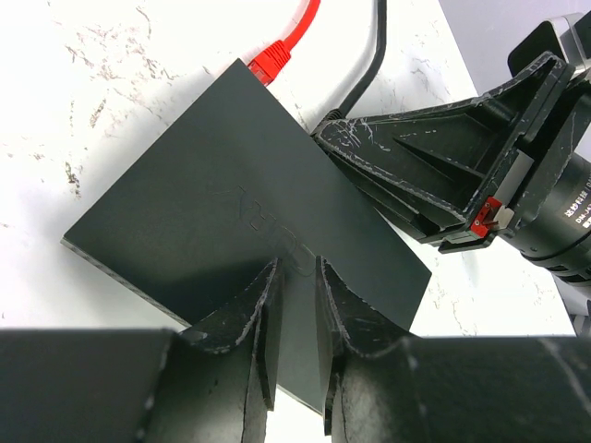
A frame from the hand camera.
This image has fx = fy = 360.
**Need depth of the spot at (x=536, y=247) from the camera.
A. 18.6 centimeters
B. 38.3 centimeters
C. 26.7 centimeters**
A

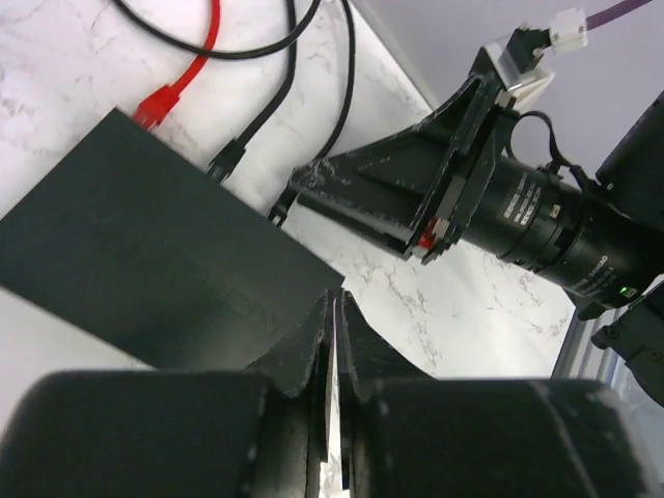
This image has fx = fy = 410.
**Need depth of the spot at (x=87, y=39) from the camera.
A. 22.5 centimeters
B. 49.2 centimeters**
A

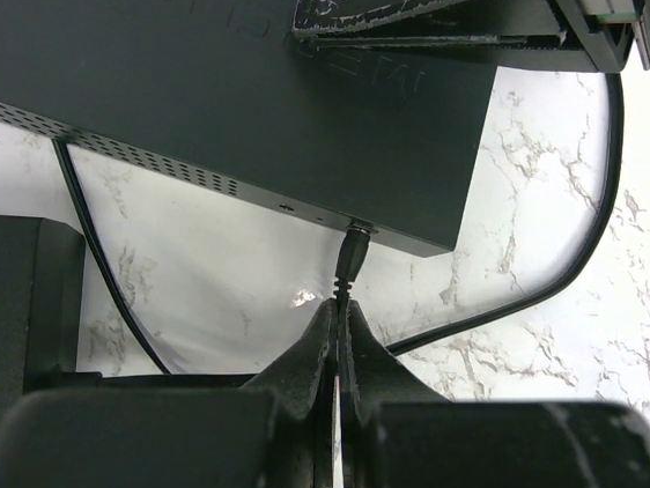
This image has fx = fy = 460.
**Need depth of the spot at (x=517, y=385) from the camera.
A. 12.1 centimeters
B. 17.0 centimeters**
B

